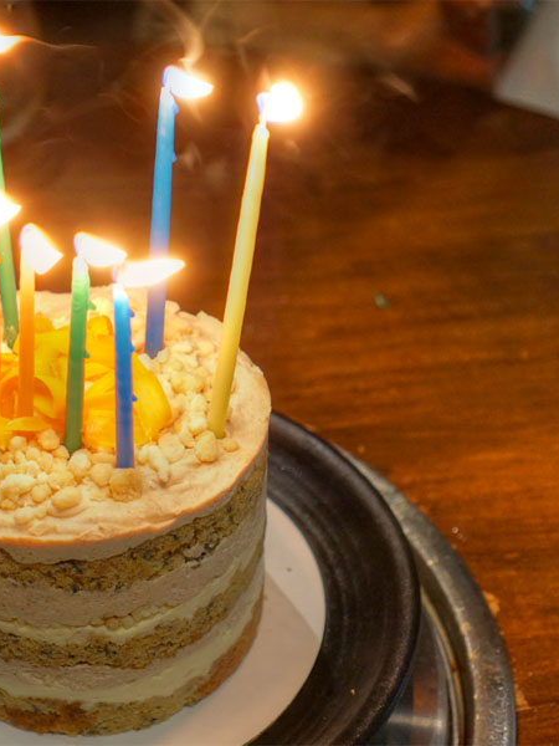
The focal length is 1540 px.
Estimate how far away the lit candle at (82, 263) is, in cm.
53.9
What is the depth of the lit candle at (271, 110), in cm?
55.2
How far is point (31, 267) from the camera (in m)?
0.556
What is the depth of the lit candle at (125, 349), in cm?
52.8
